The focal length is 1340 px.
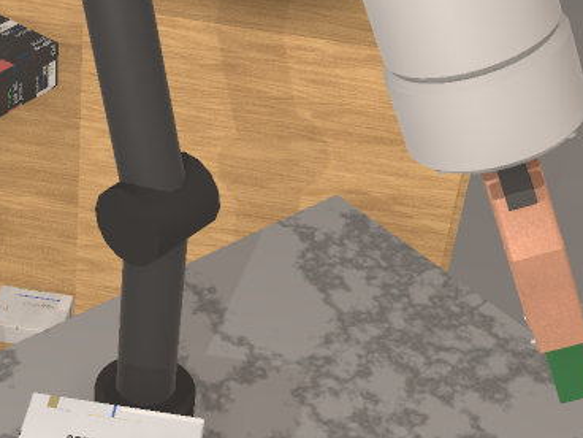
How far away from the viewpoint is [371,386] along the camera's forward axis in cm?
99.6

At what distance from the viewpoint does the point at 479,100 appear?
447 mm

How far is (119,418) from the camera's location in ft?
2.335

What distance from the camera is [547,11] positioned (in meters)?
0.447
